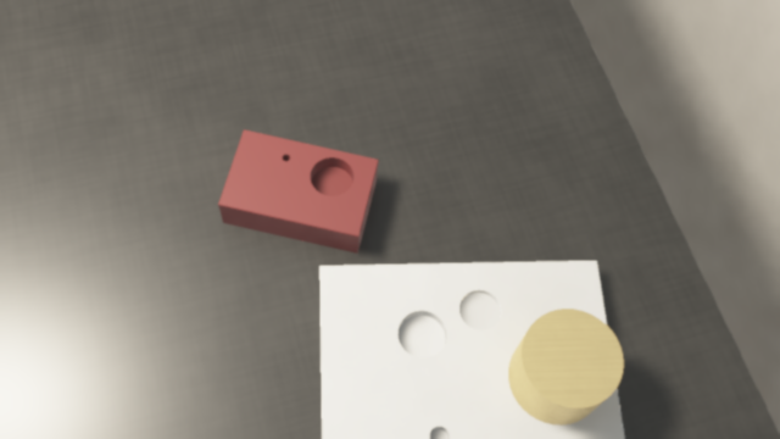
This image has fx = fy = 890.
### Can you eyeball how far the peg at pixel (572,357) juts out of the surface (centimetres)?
4

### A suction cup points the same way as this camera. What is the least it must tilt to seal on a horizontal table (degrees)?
26

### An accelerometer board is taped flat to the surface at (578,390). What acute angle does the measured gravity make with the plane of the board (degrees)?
90

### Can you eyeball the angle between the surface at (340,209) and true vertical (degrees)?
90

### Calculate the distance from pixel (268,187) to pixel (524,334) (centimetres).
18

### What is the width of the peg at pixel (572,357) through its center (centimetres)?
5

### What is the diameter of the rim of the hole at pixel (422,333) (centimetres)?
3

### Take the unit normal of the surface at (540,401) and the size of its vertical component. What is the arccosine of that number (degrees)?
89

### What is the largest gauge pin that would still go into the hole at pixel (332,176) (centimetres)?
3

